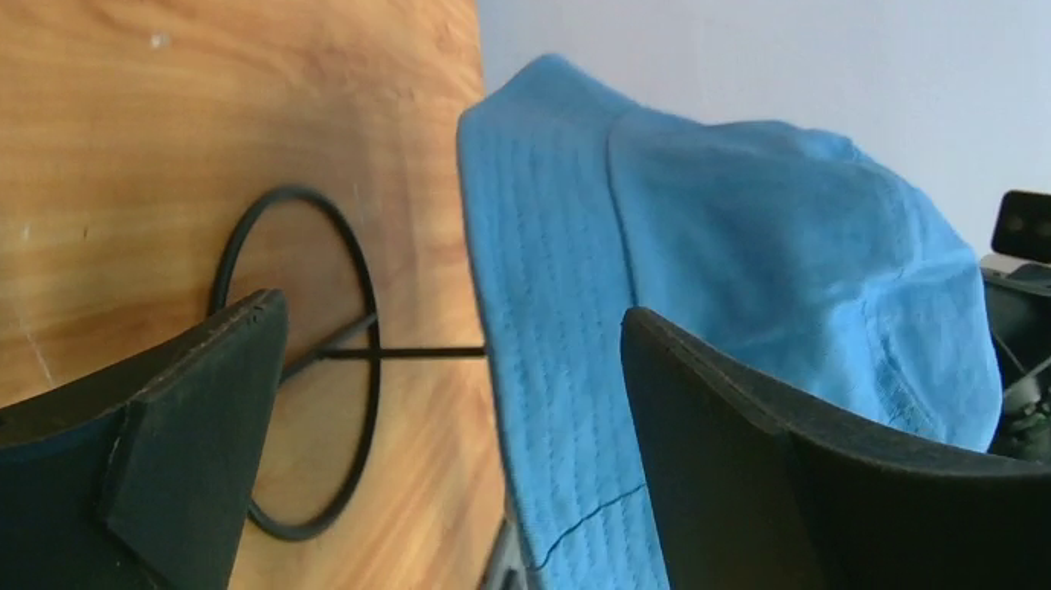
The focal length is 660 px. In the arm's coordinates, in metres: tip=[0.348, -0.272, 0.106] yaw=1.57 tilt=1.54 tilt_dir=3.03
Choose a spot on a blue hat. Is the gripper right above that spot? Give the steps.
Blue hat: at (560, 270)
Spot straight below the gripper: (106, 352)
Error right in the picture ≈ 0.031 m
Error up in the picture ≈ 0.025 m
Picture right, in the arm's axes = (cos(yaw), sin(yaw)) = (cos(1.57), sin(1.57)) = (0.001, 1.000)
Picture up, in the arm's axes = (-sin(yaw), cos(yaw)) = (-1.000, 0.001)
Move = error right × picture right + error up × picture up = 0.031 × (0.001, 1.000) + 0.025 × (-1.000, 0.001) = (-0.025, 0.031) m
Goal = tip + move = (0.348, -0.272) + (-0.025, 0.031) = (0.323, -0.241) m
Length of the move = √((-0.025)² + 0.031²) = 0.040 m
Lined up (within 0.02 m)? 0.040 ≥ 0.02, so no
